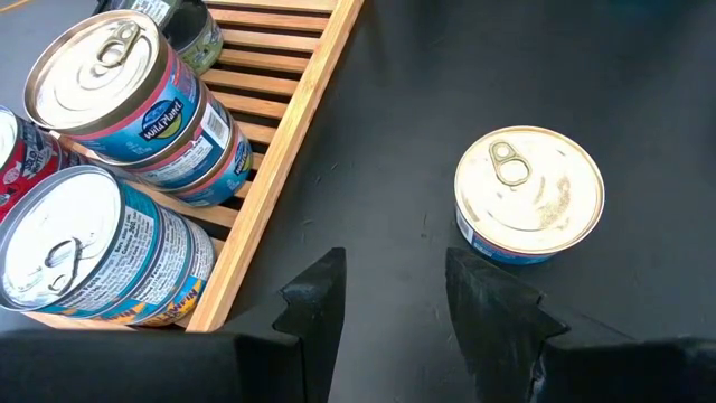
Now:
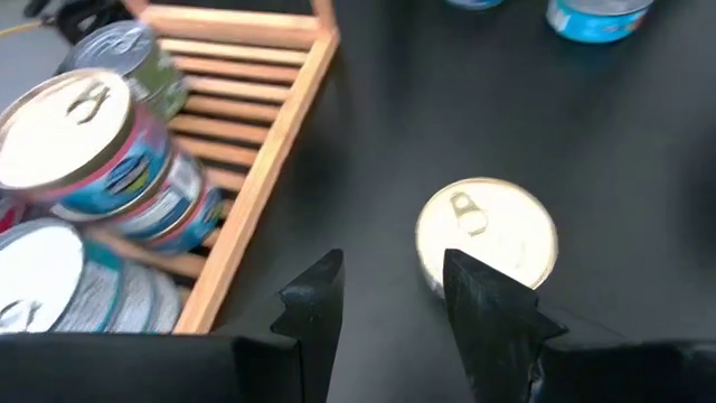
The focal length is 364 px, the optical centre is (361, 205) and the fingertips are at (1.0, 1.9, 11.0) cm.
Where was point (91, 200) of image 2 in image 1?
[125, 146]
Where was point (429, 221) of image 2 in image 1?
[466, 170]
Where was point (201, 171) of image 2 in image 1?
[233, 121]
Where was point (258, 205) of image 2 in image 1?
[289, 157]
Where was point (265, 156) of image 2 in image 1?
[295, 107]
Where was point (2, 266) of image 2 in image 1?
[49, 210]
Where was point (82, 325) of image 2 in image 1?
[124, 265]
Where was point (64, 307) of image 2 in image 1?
[106, 248]
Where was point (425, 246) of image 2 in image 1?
[461, 195]
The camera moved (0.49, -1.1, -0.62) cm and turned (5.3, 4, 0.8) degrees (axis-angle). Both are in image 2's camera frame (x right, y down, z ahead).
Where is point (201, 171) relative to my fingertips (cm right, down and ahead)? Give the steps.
Same point in image 1: (233, 121)
Lens distortion: small, but there's too little parallax to triangulate reliably
Depth ≈ 28.3 cm
Right of the camera = (x - centre x) × depth / focal length = (201 - 361) × 28.3 / 364 = -12.4 cm
Down from the camera = (y - centre y) × depth / focal length = (171 - 205) × 28.3 / 364 = -2.6 cm
From the fingertips = (right, down, depth) - fingertips = (-12.4, -2.6, 28.3) - (1.0, 1.9, 11.0) = (-13.4, -4.5, 17.3) cm
Would the fingertips close on that exact spot? no
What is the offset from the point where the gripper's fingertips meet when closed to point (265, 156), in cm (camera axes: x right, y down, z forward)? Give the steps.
Same point in image 1: (295, 107)
Lens distortion: small
Without the rotation = (295, 107) rotated by (-5.3, -4, -0.8) degrees = (269, 142)
Shift in y = 142 - 156 = -14 px
Pixels from centre = 142 - 205 = -63 px
Depth = (focal length × move down - pixels from centre × move ahead) / shift = (364 × (-1.1) - (-63) × (-0.62)) / (-14) = (-400.4 - 39.06) / (-14) = -439.46 / (-14) = 31.4 cm
Right of the camera = (x - centre x) × depth / focal length = (265 - 361) × 31.4 / 364 = -8.3 cm
Down from the camera = (y - centre y) × depth / focal length = (156 - 205) × 31.4 / 364 = -4.2 cm
From the fingertips = (right, down, depth) - fingertips = (-8.3, -4.2, 31.4) - (1.0, 1.9, 11.0) = (-9.3, -6.1, 20.4) cm
Would the fingertips close on that exact spot? no
